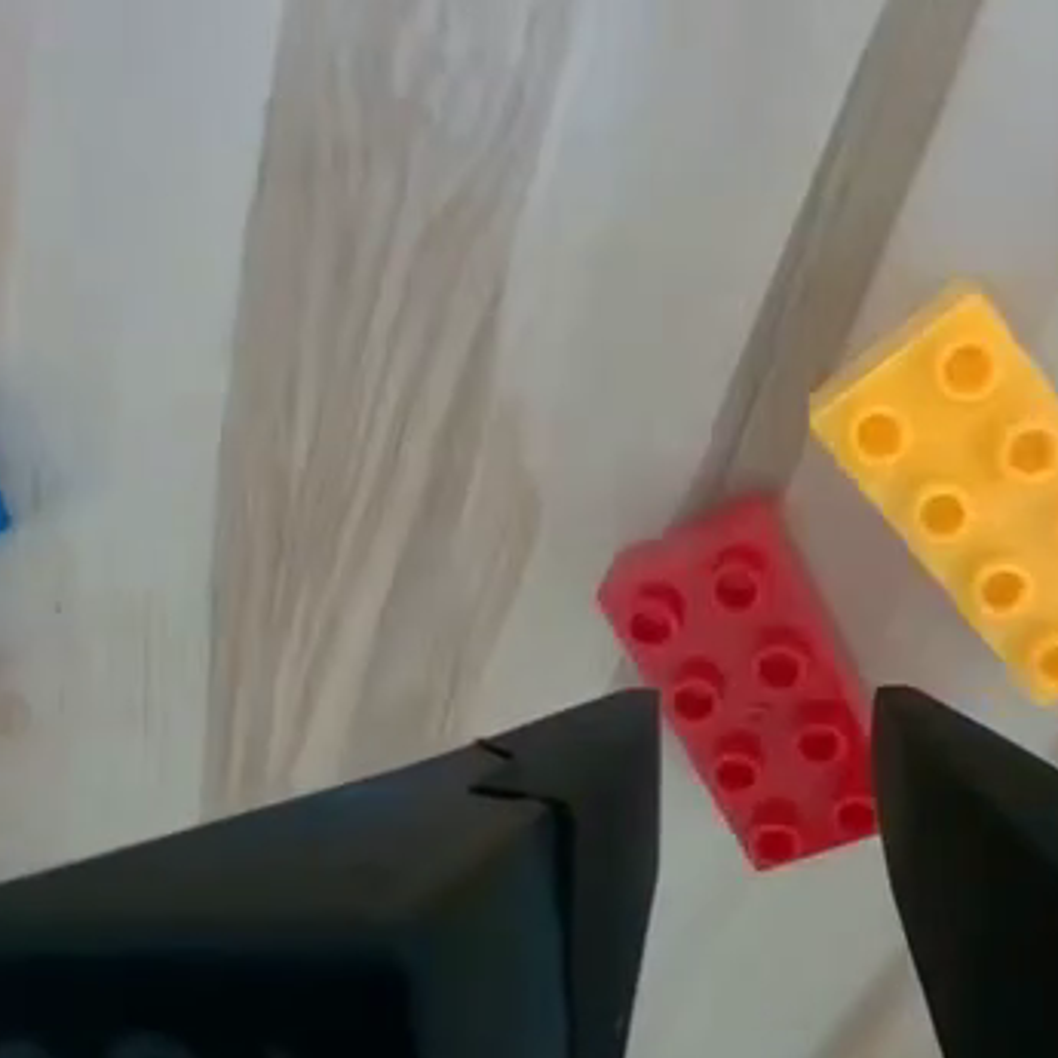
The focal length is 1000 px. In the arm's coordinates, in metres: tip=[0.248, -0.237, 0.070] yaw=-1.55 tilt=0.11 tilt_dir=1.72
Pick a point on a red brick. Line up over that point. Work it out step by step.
Red brick: pixel (740, 691)
Going straight down, the gripper lands at: (775, 535)
Offset right in the image ≈ -0.005 m
Offset up in the image ≈ -0.027 m
Image right, in the arm's axes = (cos(yaw), sin(yaw)) = (cos(-1.55), sin(-1.55)) = (0.021, -1.000)
Image up, in the arm's axes = (-sin(yaw), cos(yaw)) = (1.000, 0.021)
Move = offset right × image right + offset up × image up = -0.005 × (0.021, -1.000) + (-0.027) × (1.000, 0.021) = (-0.027, 0.004) m
Target = tip + move = (0.248, -0.237) + (-0.027, 0.004) = (0.221, -0.233) m
Distance to move = √((-0.027)² + 0.004²) = 0.027 m
Lined up to begin with (within 0.02 m)? 0.027 ≥ 0.02, so no
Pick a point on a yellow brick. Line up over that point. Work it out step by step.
Yellow brick: pixel (1007, 492)
Going straight down, the gripper lands at: (775, 535)
Offset right in the image ≈ 0.038 m
Offset up in the image ≈ 0.009 m
Image right, in the arm's axes = (cos(yaw), sin(yaw)) = (cos(-1.55), sin(-1.55)) = (0.021, -1.000)
Image up, in the arm's axes = (-sin(yaw), cos(yaw)) = (1.000, 0.021)
Move = offset right × image right + offset up × image up = 0.038 × (0.021, -1.000) + 0.009 × (1.000, 0.021) = (0.010, -0.038) m
Target = tip + move = (0.248, -0.237) + (0.010, -0.038) = (0.258, -0.275) m
Distance to move = √(0.010² + (-0.038)²) = 0.039 m
Lined up to begin with (within 0.02 m)? 0.039 ≥ 0.02, so no
